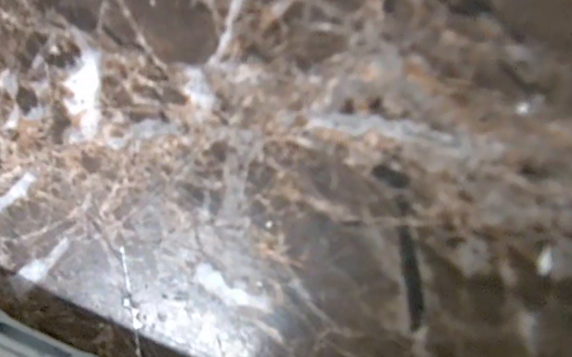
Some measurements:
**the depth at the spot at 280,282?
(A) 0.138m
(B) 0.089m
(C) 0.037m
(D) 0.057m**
(B)

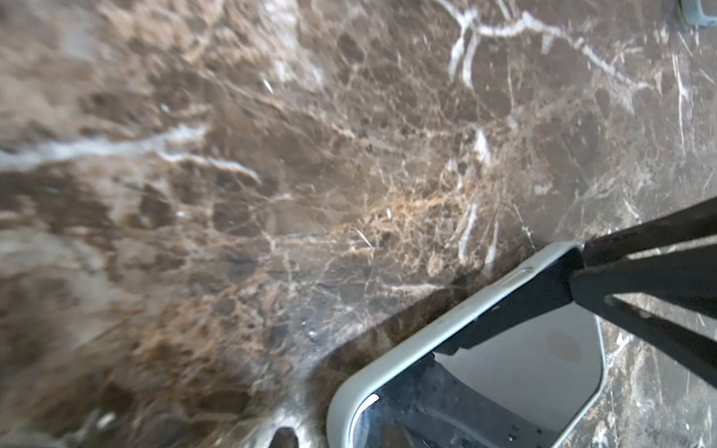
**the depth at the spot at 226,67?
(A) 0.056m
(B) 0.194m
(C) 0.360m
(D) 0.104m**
(D)

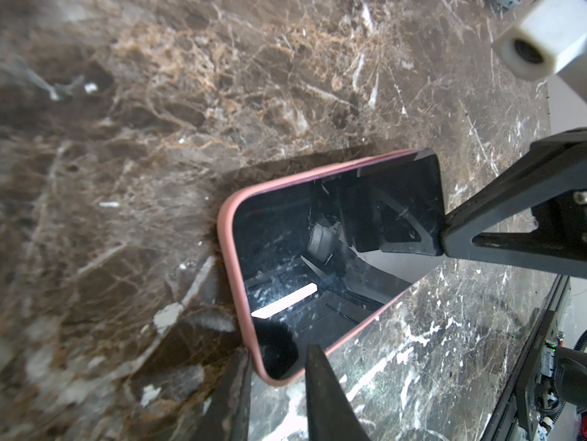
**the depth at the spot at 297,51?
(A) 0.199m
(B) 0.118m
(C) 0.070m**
(B)

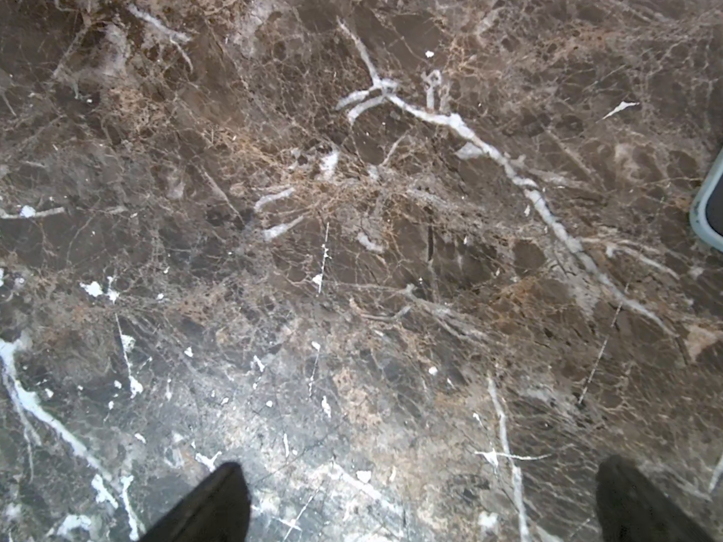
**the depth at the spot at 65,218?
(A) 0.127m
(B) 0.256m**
(B)

